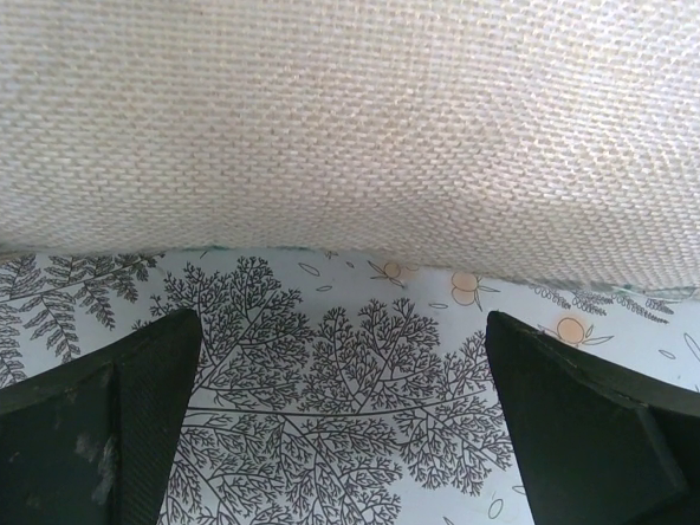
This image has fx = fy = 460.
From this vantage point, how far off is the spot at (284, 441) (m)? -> The camera is 0.160 metres from the spot at (284, 441).
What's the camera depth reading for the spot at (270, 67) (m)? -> Somewhere near 0.073 metres.
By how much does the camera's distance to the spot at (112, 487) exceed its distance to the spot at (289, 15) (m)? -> It's 0.021 metres deeper.
